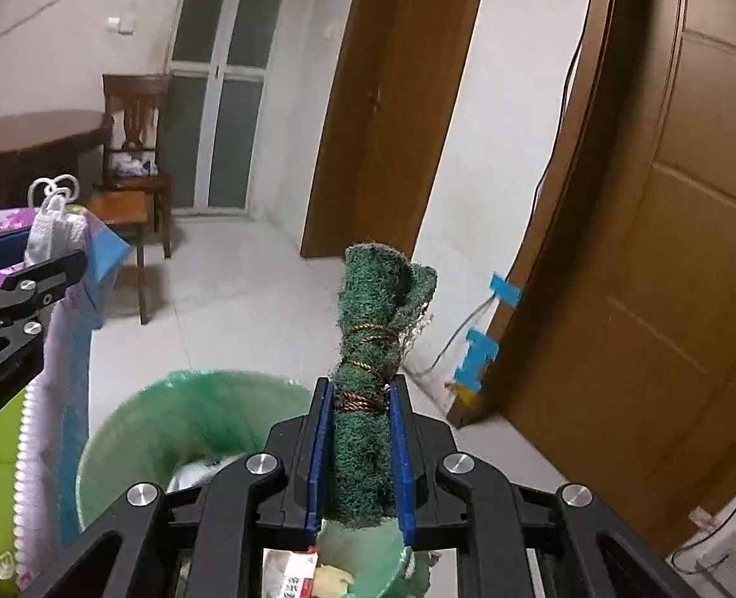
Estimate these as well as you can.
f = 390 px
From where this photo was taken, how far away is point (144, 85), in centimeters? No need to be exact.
Approximately 170 cm.

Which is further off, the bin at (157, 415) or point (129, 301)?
Point (129, 301), by depth.

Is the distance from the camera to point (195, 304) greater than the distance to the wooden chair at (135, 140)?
no

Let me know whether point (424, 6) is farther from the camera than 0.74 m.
yes

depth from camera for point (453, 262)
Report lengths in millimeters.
1278 mm from the camera.

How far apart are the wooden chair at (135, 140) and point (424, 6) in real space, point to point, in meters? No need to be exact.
Close to 1.75 m.

